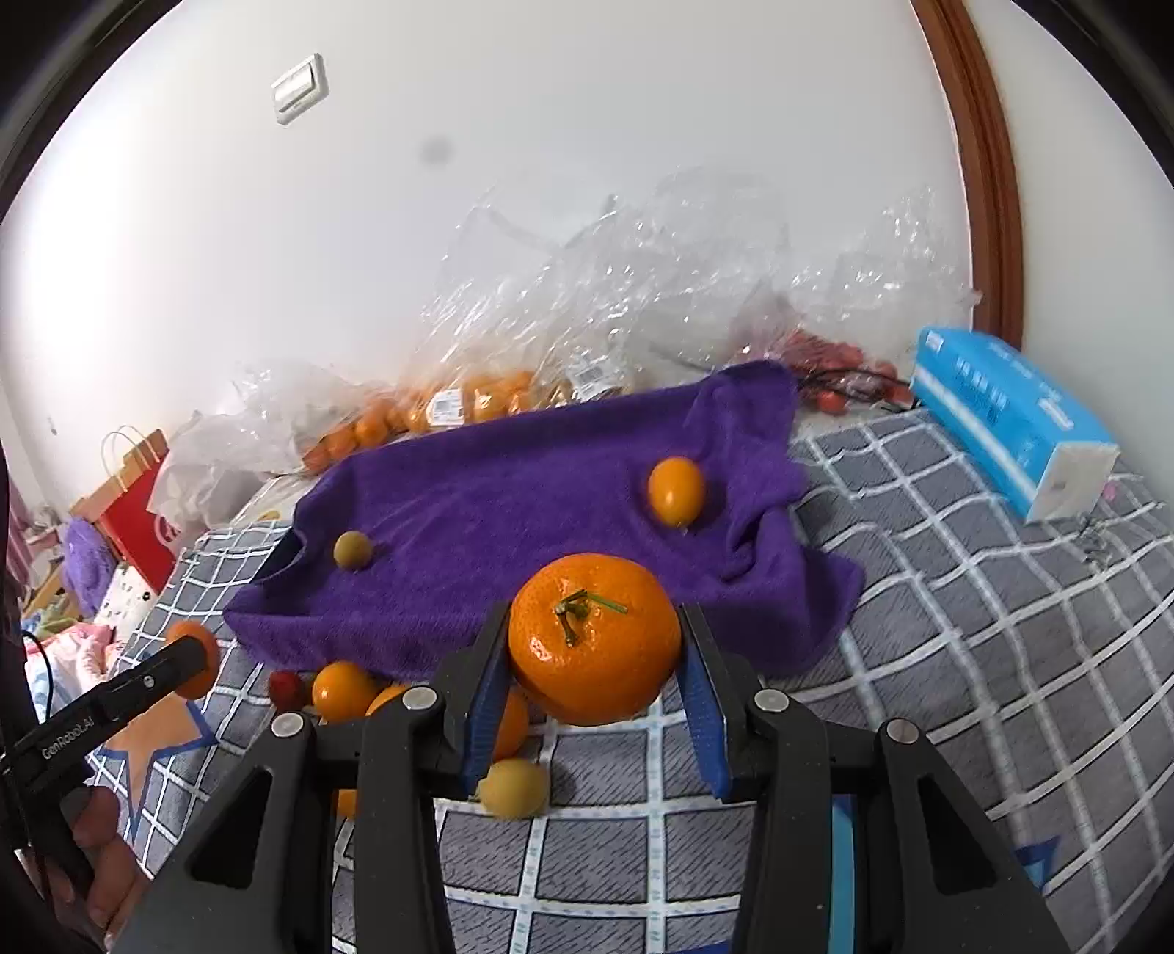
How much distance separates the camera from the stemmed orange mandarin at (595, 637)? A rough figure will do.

9 cm

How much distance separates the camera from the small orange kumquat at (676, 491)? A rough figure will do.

23 cm

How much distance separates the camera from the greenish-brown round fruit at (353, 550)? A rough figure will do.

27 cm

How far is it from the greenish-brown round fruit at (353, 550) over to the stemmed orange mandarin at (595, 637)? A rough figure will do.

24 cm

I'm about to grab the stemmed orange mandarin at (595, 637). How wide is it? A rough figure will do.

4 cm

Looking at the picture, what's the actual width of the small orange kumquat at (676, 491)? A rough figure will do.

3 cm

